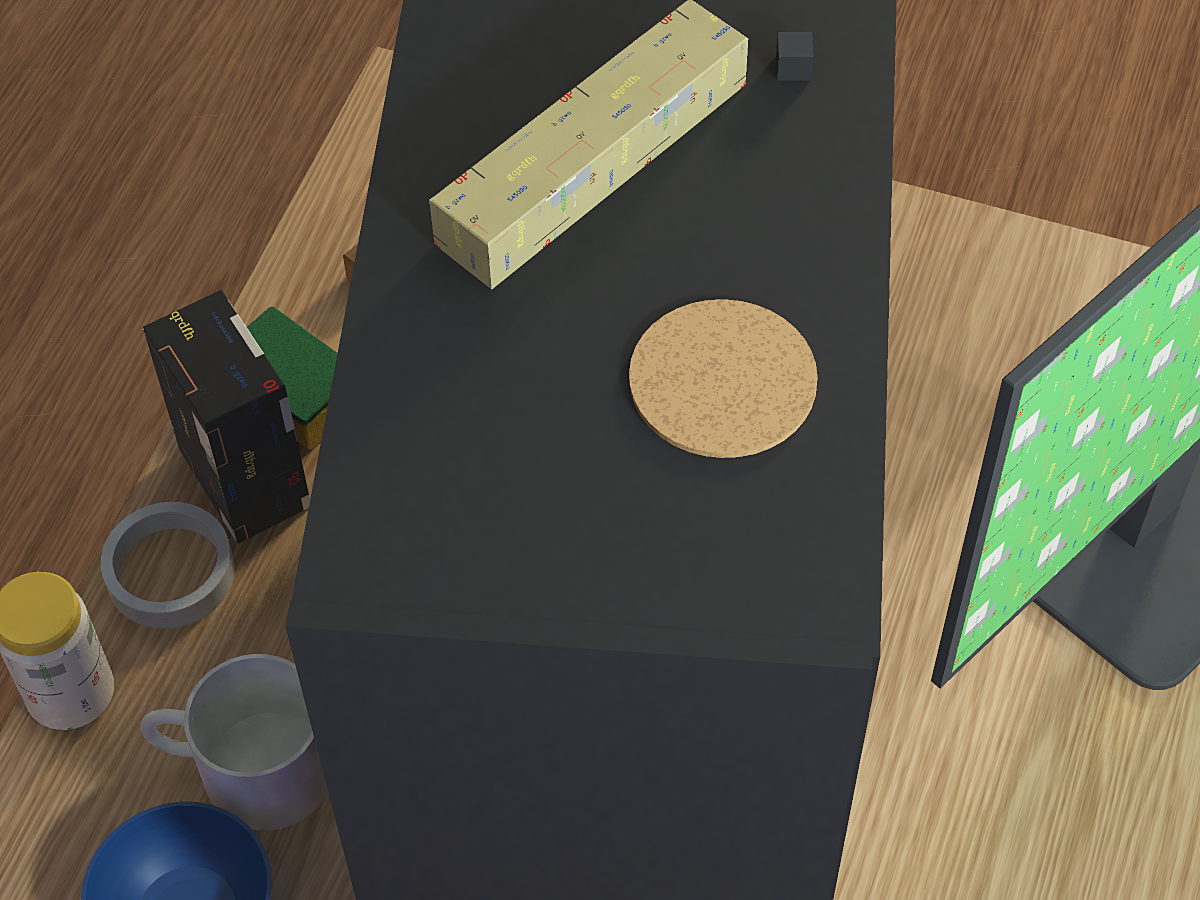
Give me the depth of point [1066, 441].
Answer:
Point [1066, 441] sits about 1.32 meters away.
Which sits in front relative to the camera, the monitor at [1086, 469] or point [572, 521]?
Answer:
Going with point [572, 521].
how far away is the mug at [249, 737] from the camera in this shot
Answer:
I'd say 1.60 meters.
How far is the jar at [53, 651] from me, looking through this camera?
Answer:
Somewhere near 1.52 meters.
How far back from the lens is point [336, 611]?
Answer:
1.07 meters.
